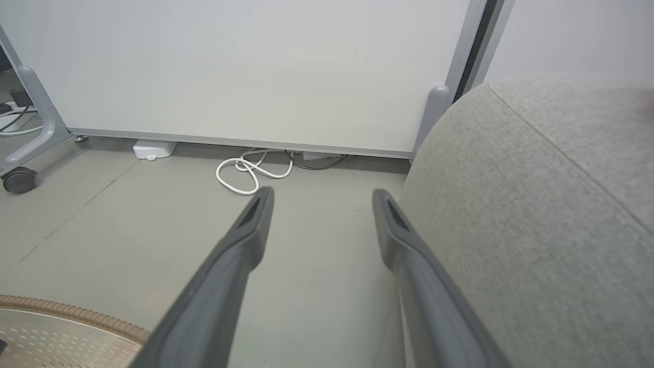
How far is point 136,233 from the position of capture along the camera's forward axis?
485mm

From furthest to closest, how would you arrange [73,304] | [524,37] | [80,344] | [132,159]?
[132,159] → [524,37] → [73,304] → [80,344]

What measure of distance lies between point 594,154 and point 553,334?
9.0 cm

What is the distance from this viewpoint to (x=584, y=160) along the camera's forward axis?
11.9 centimetres

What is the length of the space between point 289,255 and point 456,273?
0.345 meters

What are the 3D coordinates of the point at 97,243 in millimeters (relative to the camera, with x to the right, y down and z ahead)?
(-438, 117, 463)

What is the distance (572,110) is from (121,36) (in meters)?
0.714

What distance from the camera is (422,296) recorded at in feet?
0.212

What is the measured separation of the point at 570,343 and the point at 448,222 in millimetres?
106

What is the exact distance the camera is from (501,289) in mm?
122

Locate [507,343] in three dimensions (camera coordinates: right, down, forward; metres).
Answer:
(0.083, 0.074, 0.110)

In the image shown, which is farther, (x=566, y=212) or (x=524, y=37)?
(x=524, y=37)

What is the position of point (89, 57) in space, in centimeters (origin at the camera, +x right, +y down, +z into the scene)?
(-52.0, -27.6, 52.3)

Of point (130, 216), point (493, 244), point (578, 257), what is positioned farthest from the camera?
point (130, 216)

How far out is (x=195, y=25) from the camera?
1.542 feet

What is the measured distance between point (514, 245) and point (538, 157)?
0.178 ft

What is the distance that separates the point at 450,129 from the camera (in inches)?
9.26

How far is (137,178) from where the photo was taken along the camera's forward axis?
2.013 feet

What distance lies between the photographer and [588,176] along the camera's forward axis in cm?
11.2

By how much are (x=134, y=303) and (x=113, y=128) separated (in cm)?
49.1

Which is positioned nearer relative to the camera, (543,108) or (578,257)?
(578,257)

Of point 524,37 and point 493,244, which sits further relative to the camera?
point 524,37

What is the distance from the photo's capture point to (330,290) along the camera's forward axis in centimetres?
41.5
